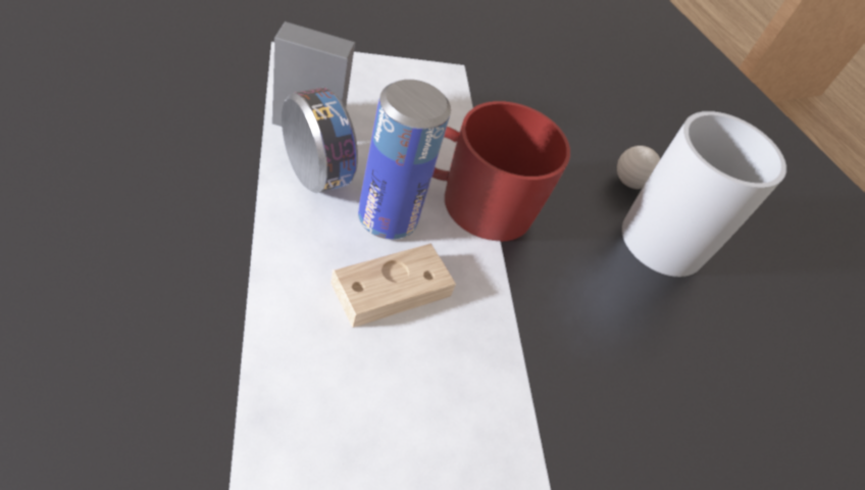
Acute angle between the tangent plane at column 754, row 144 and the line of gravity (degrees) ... 0
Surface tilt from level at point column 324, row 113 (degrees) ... 16
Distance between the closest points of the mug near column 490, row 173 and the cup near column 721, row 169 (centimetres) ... 8.3
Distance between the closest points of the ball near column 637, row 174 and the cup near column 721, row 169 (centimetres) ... 1.4
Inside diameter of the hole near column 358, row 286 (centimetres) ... 1.0
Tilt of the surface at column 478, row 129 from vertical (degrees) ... 2
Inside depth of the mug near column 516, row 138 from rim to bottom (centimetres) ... 7.8
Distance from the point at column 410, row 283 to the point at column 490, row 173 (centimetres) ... 10.8
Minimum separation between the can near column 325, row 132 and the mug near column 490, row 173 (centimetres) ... 5.8
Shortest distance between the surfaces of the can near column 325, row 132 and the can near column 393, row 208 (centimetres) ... 0.9
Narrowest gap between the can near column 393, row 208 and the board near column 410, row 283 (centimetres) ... 2.1
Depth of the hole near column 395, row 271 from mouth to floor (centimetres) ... 0.3
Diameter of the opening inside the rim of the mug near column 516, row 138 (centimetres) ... 8.9
